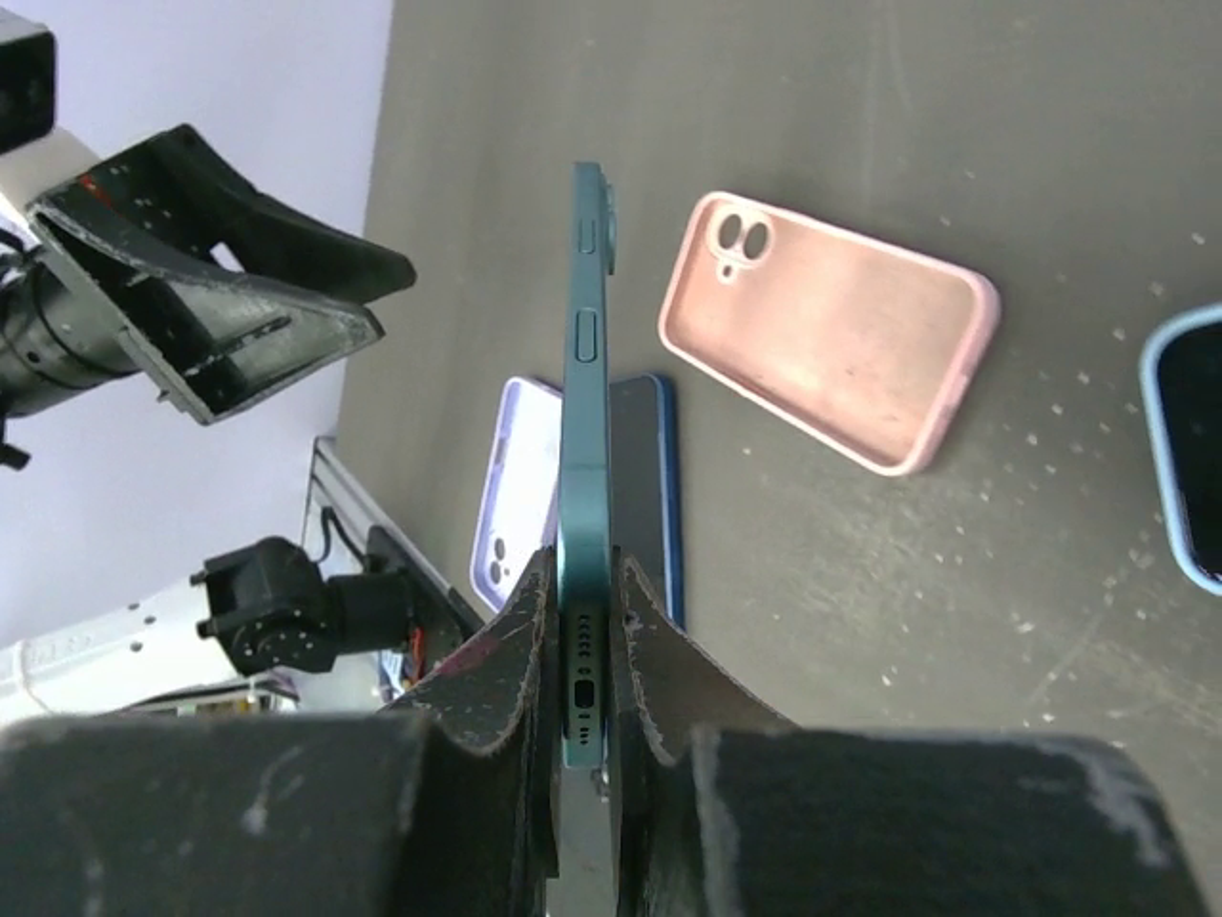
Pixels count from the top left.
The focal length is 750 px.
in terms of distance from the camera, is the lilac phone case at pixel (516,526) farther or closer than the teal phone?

farther

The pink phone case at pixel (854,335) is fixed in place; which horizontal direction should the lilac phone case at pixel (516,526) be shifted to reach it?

right

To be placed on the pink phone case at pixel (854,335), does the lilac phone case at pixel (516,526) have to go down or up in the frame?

up

